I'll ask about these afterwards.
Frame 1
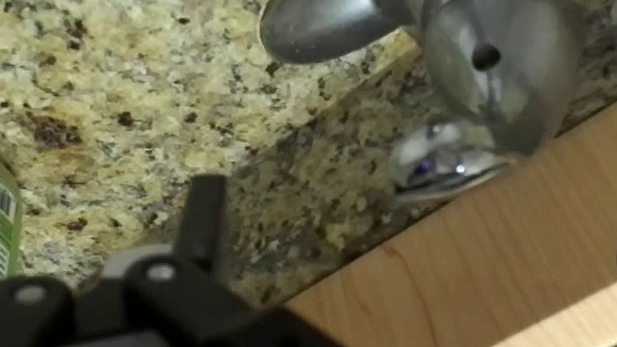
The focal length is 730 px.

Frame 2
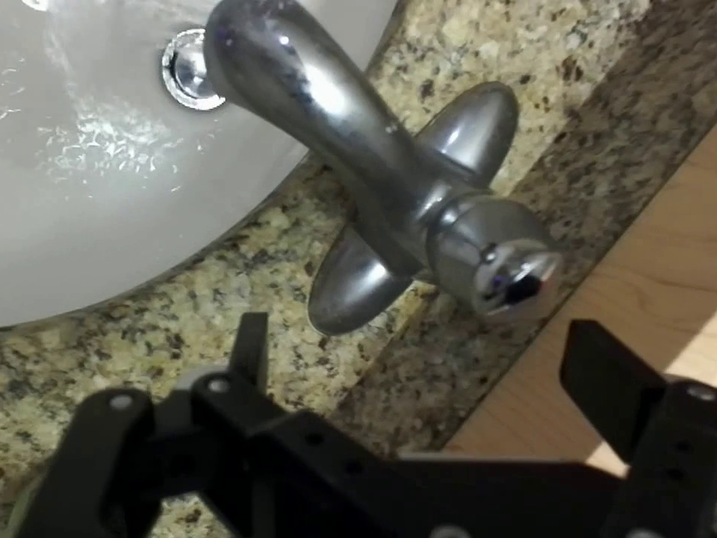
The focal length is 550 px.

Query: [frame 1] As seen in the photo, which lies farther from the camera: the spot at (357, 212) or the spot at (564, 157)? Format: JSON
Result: {"value": "spot at (357, 212)"}
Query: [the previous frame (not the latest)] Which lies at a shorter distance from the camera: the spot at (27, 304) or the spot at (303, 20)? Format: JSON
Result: {"value": "spot at (27, 304)"}
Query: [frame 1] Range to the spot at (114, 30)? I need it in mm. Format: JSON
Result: {"value_mm": 284}
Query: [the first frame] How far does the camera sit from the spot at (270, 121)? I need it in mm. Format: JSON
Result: {"value_mm": 337}
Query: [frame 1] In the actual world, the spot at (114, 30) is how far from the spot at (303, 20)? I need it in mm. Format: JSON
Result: {"value_mm": 74}
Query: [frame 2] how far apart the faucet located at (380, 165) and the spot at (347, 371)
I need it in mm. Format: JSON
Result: {"value_mm": 154}
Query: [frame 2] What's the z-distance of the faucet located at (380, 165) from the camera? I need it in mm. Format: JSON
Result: {"value_mm": 213}
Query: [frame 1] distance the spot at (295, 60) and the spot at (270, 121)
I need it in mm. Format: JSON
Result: {"value_mm": 42}
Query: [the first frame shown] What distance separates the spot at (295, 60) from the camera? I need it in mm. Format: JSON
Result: {"value_mm": 304}
